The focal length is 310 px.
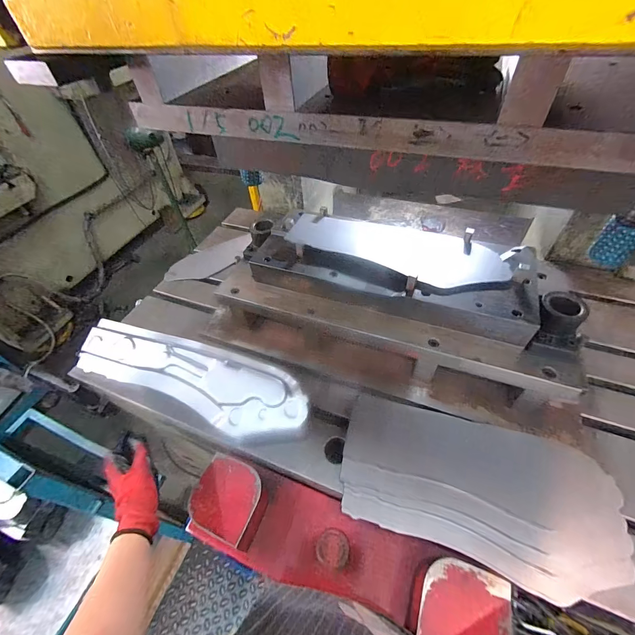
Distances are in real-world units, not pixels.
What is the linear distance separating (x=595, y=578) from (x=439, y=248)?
599mm

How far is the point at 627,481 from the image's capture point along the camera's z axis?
0.58 m

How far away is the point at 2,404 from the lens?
190.1cm

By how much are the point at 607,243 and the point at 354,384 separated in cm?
49.3

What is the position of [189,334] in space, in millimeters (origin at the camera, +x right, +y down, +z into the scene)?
(-374, 51, 906)

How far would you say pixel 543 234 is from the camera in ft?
3.31

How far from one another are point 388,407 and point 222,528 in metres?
0.38

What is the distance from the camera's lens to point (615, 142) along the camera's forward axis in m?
0.28

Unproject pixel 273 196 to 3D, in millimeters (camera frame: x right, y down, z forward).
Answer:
(-165, -453, 1169)

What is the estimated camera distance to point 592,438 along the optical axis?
609 millimetres

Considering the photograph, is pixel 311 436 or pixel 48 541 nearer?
pixel 311 436

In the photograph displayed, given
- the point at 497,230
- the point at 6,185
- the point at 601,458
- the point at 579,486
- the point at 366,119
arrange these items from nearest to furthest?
the point at 366,119
the point at 579,486
the point at 601,458
the point at 497,230
the point at 6,185

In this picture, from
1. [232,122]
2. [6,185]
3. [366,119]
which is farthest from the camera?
[6,185]

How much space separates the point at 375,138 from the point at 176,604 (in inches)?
61.29

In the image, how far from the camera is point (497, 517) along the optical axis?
0.55m

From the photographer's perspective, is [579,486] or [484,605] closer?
[484,605]

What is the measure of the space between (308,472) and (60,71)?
70.9cm

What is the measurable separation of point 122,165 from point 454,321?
2207 millimetres

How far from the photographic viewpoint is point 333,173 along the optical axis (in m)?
0.44

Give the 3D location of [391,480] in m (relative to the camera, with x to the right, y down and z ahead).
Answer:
(0.141, 0.311, 0.591)

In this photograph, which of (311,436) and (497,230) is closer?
(311,436)

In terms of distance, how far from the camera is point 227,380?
61.7 centimetres

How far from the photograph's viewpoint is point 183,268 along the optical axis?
1.06m
